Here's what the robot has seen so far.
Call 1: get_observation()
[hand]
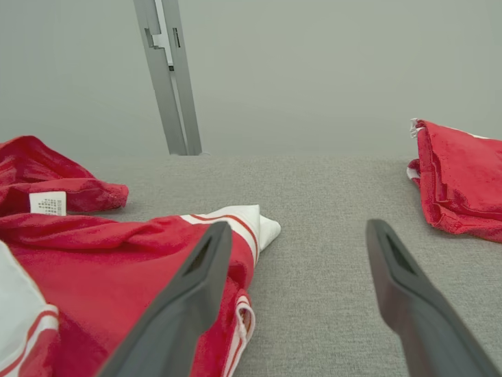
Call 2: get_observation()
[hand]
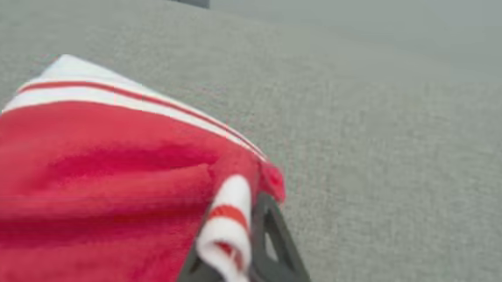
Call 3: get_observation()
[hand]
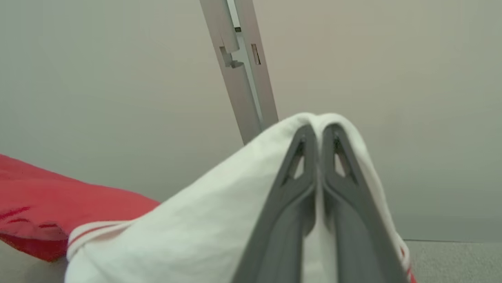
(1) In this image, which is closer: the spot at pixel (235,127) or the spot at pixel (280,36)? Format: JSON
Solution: {"estimate": "spot at pixel (280,36)"}
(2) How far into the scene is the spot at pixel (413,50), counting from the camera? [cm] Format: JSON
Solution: {"estimate_cm": 45.4}
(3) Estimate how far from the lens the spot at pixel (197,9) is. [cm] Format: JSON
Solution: {"estimate_cm": 53.2}
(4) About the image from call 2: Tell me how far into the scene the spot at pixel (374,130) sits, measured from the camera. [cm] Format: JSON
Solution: {"estimate_cm": 23.8}
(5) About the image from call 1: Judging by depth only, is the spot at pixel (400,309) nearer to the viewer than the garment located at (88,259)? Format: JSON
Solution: {"estimate": true}
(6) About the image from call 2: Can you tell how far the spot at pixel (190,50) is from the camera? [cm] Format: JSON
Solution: {"estimate_cm": 26.6}
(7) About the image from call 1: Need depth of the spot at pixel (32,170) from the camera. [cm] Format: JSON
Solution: {"estimate_cm": 32.6}
